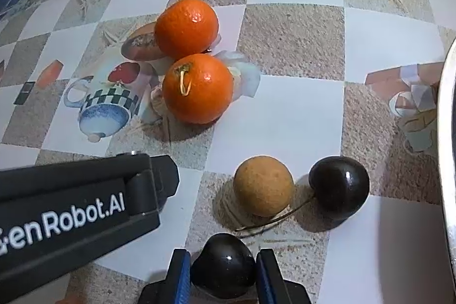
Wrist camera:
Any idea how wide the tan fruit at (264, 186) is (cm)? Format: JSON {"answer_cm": 2.5}
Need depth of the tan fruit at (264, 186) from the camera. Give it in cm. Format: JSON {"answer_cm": 12.3}
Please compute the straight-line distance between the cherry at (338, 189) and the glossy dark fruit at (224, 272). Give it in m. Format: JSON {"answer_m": 0.057}
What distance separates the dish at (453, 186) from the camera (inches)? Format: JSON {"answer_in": 3.6}
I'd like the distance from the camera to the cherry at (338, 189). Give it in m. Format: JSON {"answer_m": 0.118}
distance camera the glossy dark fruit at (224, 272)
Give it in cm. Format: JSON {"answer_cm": 11.5}
